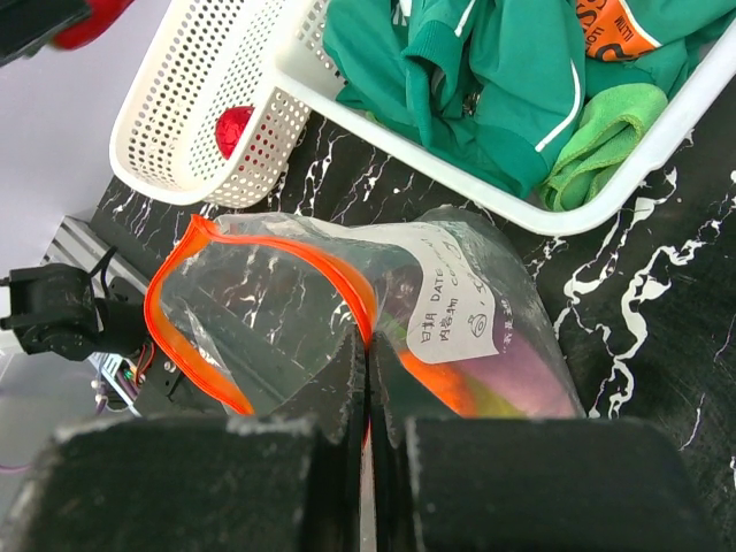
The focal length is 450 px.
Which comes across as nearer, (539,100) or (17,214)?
(539,100)

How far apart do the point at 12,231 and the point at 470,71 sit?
2.327 feet

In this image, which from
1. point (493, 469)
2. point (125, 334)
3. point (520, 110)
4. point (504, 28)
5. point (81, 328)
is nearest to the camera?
point (493, 469)

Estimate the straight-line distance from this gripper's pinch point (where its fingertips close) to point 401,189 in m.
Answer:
0.306

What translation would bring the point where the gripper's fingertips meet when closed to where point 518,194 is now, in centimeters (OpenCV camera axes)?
(10.6, -8.1, 17.3)

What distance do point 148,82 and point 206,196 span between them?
23.4cm

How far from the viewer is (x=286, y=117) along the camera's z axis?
47.2 cm

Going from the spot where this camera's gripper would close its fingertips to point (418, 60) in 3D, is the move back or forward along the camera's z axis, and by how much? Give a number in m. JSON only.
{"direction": "forward", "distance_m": 0.146}

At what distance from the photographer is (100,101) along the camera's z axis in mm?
675

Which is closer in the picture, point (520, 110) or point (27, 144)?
point (520, 110)

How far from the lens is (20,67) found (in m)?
0.589

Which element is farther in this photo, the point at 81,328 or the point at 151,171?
the point at 151,171

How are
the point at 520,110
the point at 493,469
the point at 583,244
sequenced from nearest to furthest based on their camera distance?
the point at 493,469 < the point at 520,110 < the point at 583,244

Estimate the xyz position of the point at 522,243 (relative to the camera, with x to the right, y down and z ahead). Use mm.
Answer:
(122, -31, 367)

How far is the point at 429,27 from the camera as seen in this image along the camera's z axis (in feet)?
0.937

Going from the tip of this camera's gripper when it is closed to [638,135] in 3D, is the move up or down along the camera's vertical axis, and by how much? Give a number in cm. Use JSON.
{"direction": "up", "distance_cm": 10.5}

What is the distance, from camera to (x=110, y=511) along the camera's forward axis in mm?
30

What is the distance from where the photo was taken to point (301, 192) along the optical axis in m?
0.494

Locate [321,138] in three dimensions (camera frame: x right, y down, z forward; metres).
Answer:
(-0.057, -0.158, 0.500)

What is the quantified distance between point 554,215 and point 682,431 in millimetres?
170

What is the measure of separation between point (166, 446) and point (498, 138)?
0.336 meters

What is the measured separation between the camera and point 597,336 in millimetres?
325

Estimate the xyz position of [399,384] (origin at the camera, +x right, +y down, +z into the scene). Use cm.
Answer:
(0.6, 2.2, 9.7)

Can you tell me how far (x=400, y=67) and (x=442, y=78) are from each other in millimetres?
64

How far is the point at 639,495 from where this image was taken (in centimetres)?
3.1

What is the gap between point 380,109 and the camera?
380 millimetres

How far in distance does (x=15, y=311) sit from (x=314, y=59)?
372mm
